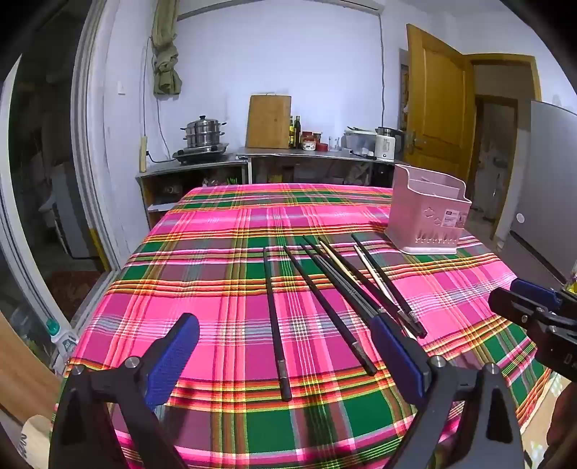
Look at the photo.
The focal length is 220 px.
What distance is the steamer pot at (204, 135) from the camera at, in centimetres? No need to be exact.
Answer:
about 123 centimetres
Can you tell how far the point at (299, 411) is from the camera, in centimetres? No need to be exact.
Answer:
about 15 centimetres
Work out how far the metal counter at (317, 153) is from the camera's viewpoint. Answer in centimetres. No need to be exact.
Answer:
about 136 centimetres
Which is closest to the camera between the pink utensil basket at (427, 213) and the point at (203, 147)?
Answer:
the pink utensil basket at (427, 213)
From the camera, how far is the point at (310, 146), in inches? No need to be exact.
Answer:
about 60 inches
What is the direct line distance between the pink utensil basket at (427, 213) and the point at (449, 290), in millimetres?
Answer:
about 131 millimetres
